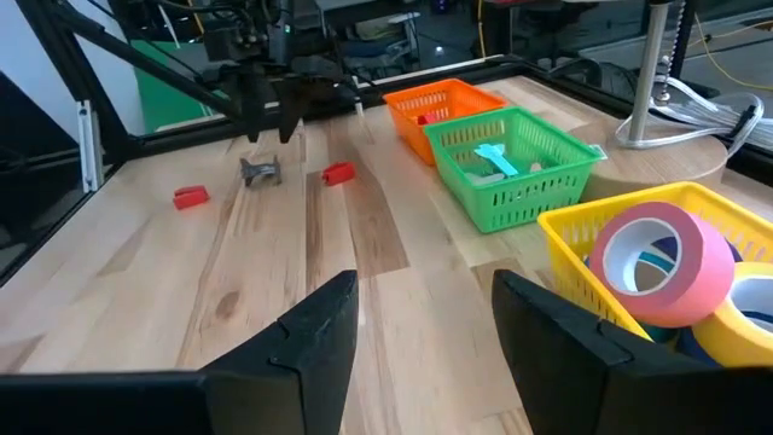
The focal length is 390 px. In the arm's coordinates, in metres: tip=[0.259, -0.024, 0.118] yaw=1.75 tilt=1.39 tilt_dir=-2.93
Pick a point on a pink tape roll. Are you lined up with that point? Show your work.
Pink tape roll: at (683, 300)
Where the gripper would land if lowered straight down: below the picture
Error right in the picture ~ 0.110 m
Error up in the picture ~ 0.048 m
Picture right, in the arm's axes = (cos(yaw), sin(yaw)) = (cos(1.75), sin(1.75)) = (-0.178, 0.984)
Picture up, in the arm's axes = (-sin(yaw), cos(yaw)) = (-0.984, -0.178)
Move = error right * picture right + error up * picture up = 0.110 * (-0.178, 0.984) + 0.048 * (-0.984, -0.178) = (-0.067, 0.100) m
Target = tip + move = (0.259, -0.024) + (-0.067, 0.100) = (0.192, 0.076) m
Length of the move = sqrt((-0.067)**2 + 0.100**2) = 0.120 m
Lined up (within 0.02 m)? 0.120 >= 0.02, so no
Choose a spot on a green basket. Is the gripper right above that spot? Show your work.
Green basket: at (505, 203)
Where the gripper would land if lowered straight down: below the picture
Error right in the picture ~ 0.065 m
Error up in the picture ~ 0.198 m
Picture right, in the arm's axes = (cos(yaw), sin(yaw)) = (cos(1.75), sin(1.75)) = (-0.178, 0.984)
Picture up, in the arm's axes = (-sin(yaw), cos(yaw)) = (-0.984, -0.178)
Move = error right * picture right + error up * picture up = 0.065 * (-0.178, 0.984) + 0.198 * (-0.984, -0.178) = (-0.206, 0.029) m
Target = tip + move = (0.259, -0.024) + (-0.206, 0.029) = (0.053, 0.005) m
Length of the move = sqrt((-0.206)**2 + 0.029**2) = 0.208 m
Lined up (within 0.02 m)? 0.208 >= 0.02, so no
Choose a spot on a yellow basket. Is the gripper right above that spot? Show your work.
Yellow basket: at (573, 224)
Where the gripper would land if lowered straight down: below the picture
Error right in the picture ~ 0.096 m
Error up in the picture ~ 0.138 m
Picture right, in the arm's axes = (cos(yaw), sin(yaw)) = (cos(1.75), sin(1.75)) = (-0.178, 0.984)
Picture up, in the arm's axes = (-sin(yaw), cos(yaw)) = (-0.984, -0.178)
Move = error right * picture right + error up * picture up = 0.096 * (-0.178, 0.984) + 0.138 * (-0.984, -0.178) = (-0.153, 0.070) m
Target = tip + move = (0.259, -0.024) + (-0.153, 0.070) = (0.106, 0.046) m
Length of the move = sqrt((-0.153)**2 + 0.070**2) = 0.168 m
Lined up (within 0.02 m)? 0.168 >= 0.02, so no
